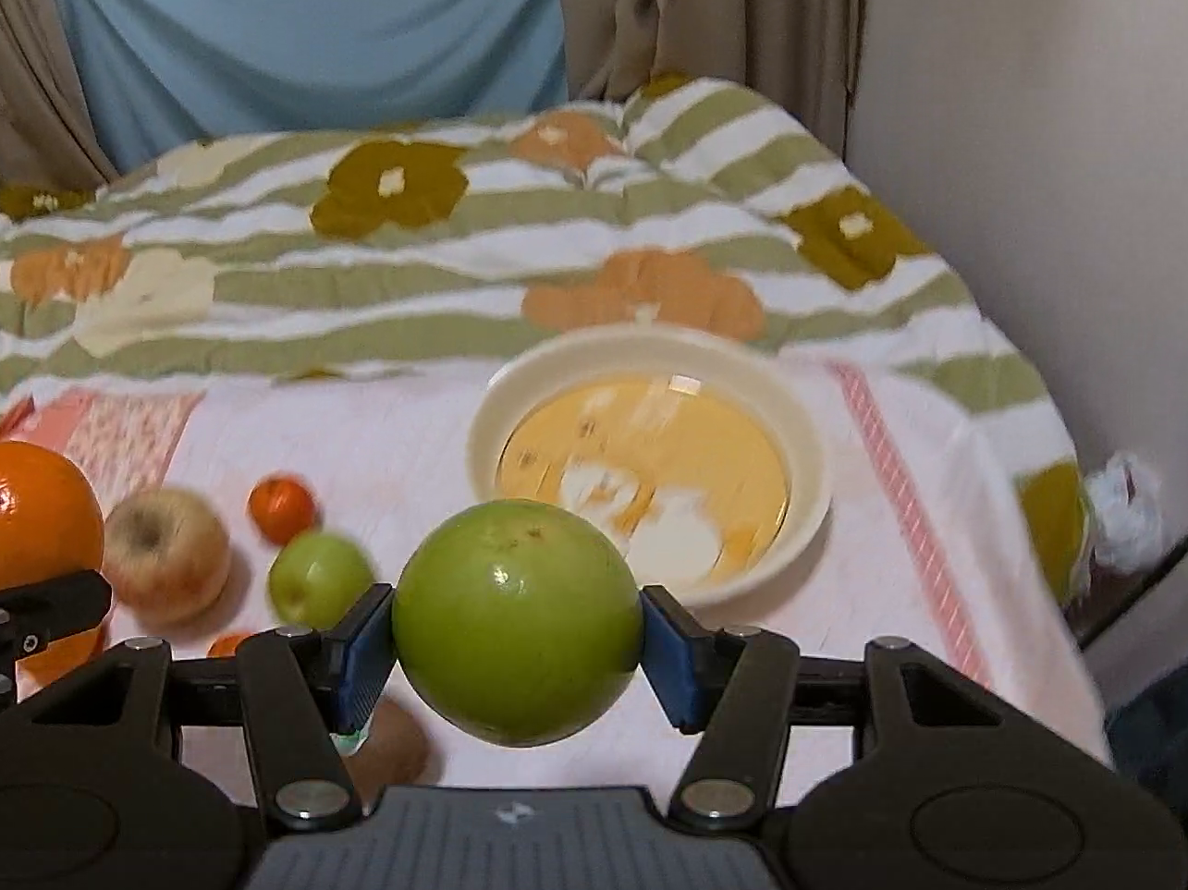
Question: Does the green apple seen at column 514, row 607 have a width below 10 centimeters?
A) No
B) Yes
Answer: B) Yes

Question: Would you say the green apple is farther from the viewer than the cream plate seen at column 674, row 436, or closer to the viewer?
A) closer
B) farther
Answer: A) closer

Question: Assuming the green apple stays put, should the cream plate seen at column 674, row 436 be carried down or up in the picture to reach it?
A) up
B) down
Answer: B) down

